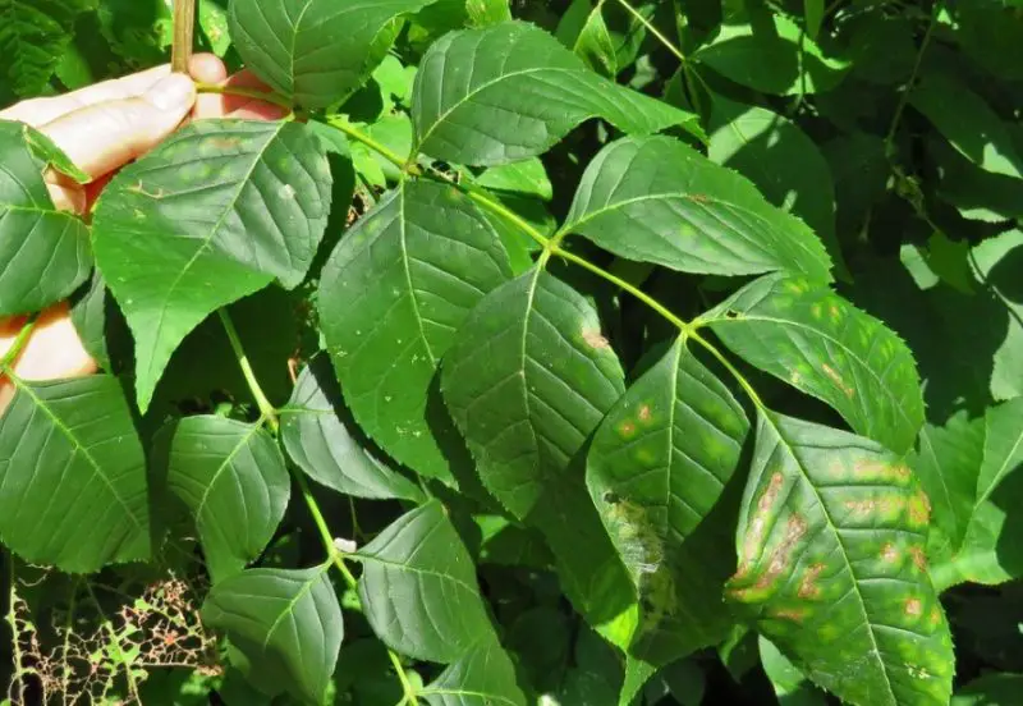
### What's the distance from my viewpoint to the shaded leaf at (406, 312)?
55.1 centimetres

### What's the camera's distance to point (270, 151)?
56.1 centimetres

### In this photo, does point (197, 154) lie less than 35 centimetres from the point the shot was taken from? Reply YES or NO.
NO

### How far from the camera would you say point (578, 347) is?
53.3 centimetres

### What is the true 3D distance from the shaded leaf at (406, 312) to point (686, 518)?
12.7 centimetres

### does point (686, 518) sit further than 22 centimetres away from the lens
Reply YES or NO.
YES

